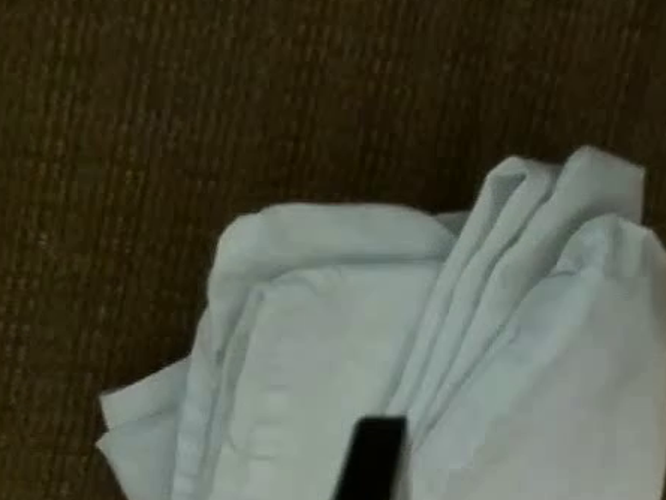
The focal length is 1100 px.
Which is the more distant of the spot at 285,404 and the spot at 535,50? the spot at 535,50
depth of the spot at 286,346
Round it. around 0.29 m
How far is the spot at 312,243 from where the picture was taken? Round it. around 0.30 m
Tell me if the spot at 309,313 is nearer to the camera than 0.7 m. yes
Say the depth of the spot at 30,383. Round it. around 0.35 m
